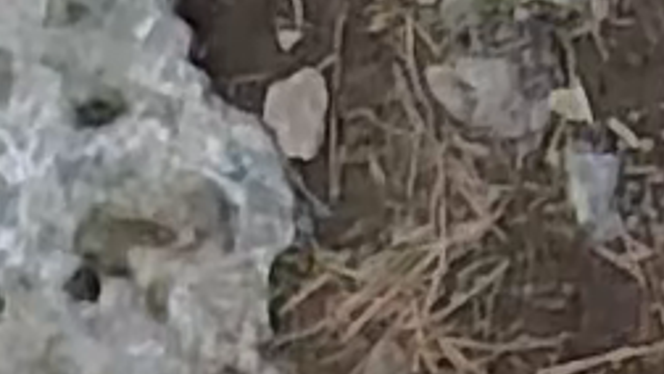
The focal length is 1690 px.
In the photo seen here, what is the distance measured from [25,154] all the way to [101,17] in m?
0.07

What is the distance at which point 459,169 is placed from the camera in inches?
27.37

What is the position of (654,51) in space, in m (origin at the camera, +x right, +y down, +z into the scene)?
(0.132, -0.055, 0.682)

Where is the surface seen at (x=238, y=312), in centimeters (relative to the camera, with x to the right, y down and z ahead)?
(-3.8, 5.2, 70.5)

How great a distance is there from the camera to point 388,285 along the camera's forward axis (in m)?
0.70

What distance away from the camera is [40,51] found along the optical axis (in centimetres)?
70.5

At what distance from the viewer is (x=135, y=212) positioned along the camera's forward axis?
0.71 meters

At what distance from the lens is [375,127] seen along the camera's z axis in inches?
27.56

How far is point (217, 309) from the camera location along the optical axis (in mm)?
705

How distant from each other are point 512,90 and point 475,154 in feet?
0.10

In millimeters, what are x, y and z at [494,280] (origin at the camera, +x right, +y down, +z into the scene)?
(67, 39, 694)

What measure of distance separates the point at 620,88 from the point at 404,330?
134mm

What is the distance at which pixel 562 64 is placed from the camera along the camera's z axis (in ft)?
2.25

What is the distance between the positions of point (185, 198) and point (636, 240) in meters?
0.19

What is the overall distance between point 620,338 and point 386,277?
0.327 ft

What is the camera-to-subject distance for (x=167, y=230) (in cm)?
70.7

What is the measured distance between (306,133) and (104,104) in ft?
0.28

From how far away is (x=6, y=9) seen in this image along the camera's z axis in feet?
2.33
